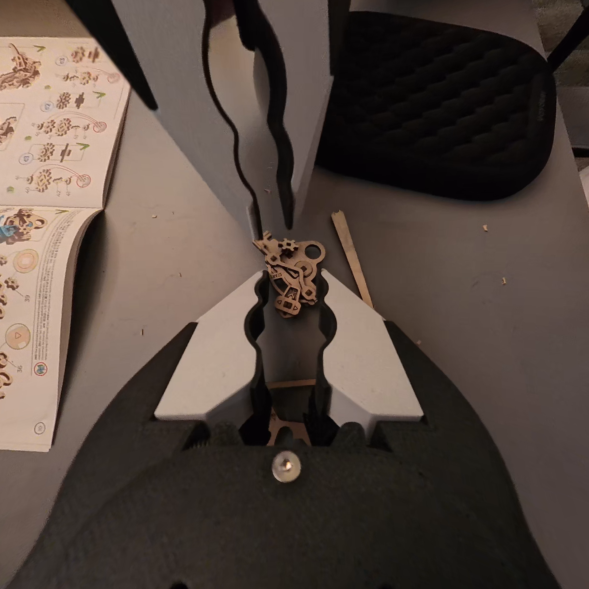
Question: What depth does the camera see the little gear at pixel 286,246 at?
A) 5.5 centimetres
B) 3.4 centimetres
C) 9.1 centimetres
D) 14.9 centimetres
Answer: D

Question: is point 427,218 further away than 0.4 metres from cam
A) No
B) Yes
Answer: A

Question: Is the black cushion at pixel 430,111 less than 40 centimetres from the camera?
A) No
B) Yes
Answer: B

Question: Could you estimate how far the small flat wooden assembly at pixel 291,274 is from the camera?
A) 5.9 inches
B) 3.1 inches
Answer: A

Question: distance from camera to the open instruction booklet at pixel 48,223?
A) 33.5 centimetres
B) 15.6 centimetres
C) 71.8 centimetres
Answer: B

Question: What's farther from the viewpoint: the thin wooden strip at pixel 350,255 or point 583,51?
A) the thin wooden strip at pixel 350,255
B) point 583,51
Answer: B

